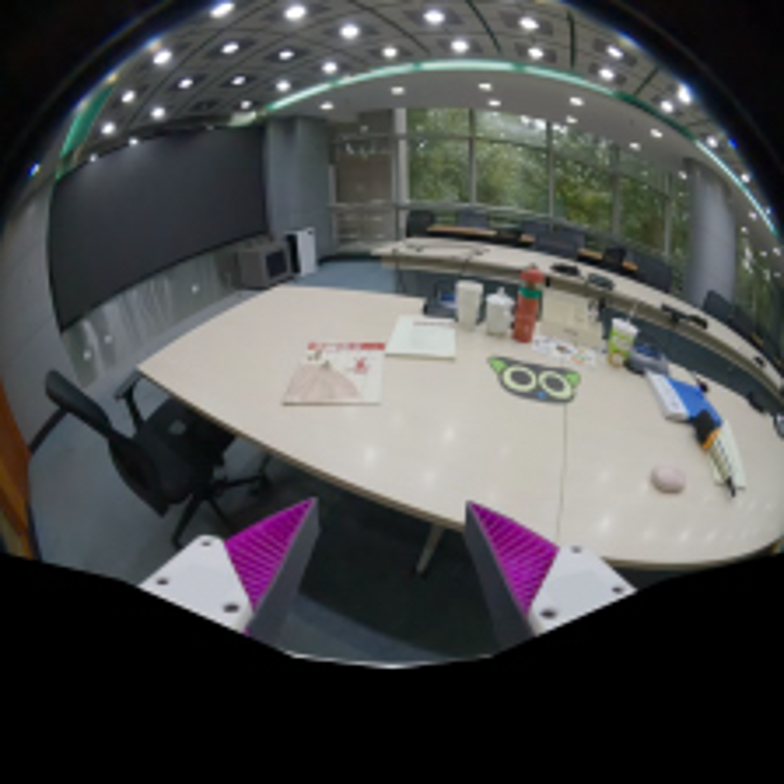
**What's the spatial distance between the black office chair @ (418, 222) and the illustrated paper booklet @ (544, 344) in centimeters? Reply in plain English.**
Straight-line distance, the black office chair @ (418, 222) to the illustrated paper booklet @ (544, 344): 399.1 centimeters.

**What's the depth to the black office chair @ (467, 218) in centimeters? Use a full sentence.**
The distance from the camera to the black office chair @ (467, 218) comes out to 407.9 centimeters.

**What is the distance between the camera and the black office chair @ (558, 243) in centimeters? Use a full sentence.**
The range from the camera to the black office chair @ (558, 243) is 236.8 centimeters.

